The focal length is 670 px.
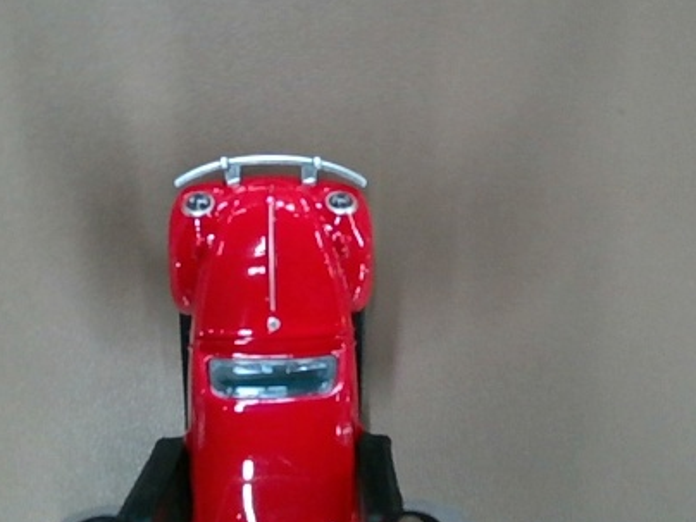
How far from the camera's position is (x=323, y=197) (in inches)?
5.77

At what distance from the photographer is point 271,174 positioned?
160 mm

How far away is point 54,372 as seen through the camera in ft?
0.552

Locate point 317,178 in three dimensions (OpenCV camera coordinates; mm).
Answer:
(-7, -20, 162)

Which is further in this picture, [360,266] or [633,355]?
[633,355]

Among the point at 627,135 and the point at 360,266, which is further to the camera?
the point at 627,135

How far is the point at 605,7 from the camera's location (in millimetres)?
163

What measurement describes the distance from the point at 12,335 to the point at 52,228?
30mm

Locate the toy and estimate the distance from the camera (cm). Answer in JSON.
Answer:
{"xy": [271, 317], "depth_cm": 13.8}

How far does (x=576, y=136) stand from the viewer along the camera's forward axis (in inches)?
6.71

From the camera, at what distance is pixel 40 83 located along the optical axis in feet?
0.490

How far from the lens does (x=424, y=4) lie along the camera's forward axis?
156 mm

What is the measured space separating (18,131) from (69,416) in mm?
74

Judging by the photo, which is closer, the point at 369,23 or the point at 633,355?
the point at 369,23

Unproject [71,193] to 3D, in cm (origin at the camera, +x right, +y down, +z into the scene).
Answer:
(-6.7, -1.6, 15.7)

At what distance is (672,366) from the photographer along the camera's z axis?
19.2cm

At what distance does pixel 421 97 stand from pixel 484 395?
0.083 metres

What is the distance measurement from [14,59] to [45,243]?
4.4 cm
